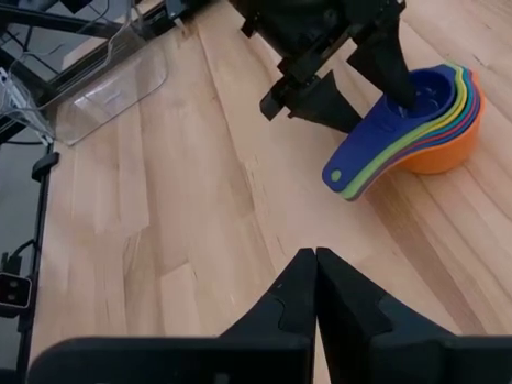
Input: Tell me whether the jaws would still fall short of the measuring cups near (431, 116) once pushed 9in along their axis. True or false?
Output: False
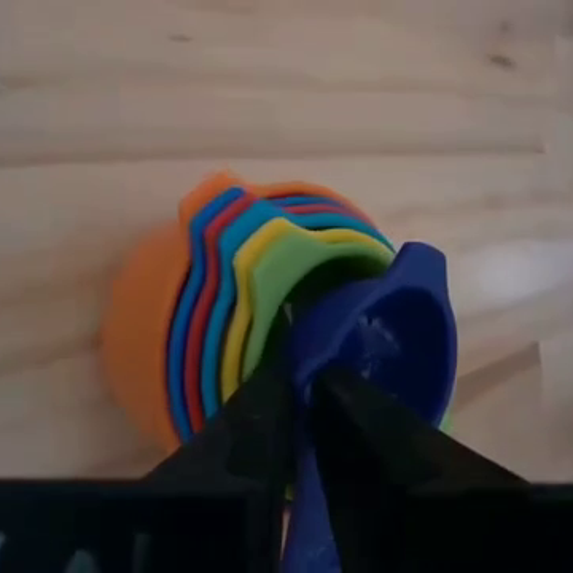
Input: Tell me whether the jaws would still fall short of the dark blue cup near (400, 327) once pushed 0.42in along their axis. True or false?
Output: True
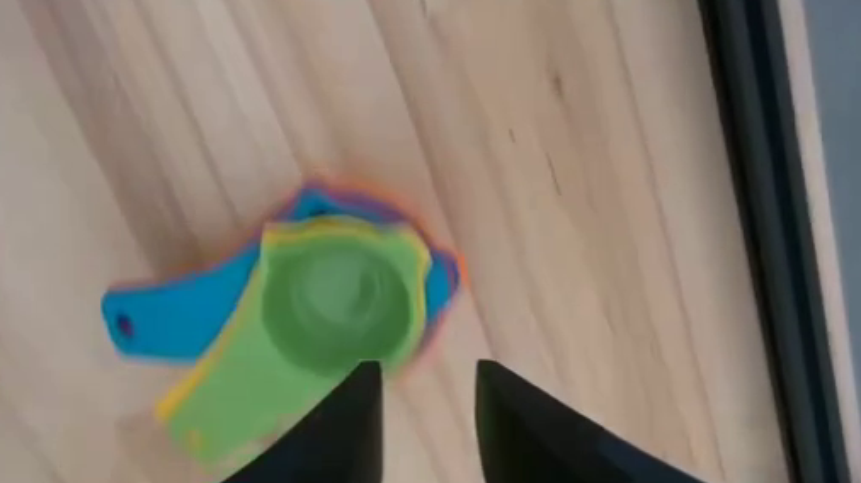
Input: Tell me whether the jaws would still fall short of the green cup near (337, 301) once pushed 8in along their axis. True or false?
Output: False
